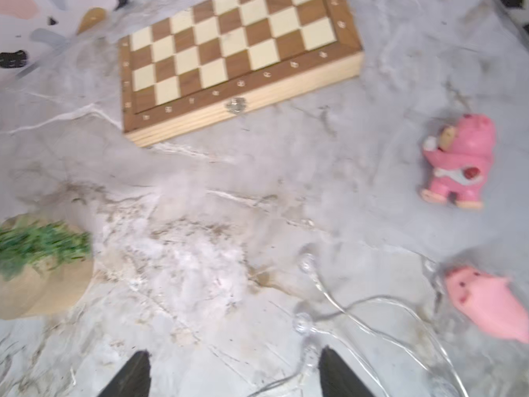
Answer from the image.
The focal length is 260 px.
Q: distance left right from fingers to the pink bear toy at (457, 154) (centimeters)? A rough figure will do.
A: 16 to the right
Q: How far forward until the jaws are level with the pink bear toy at (457, 154) (centimeters)? A rough figure will do. Just the number.
A: 13
Q: End effector frame, image vertical: up or down toward the pink bear toy at (457, 154)?
A: up
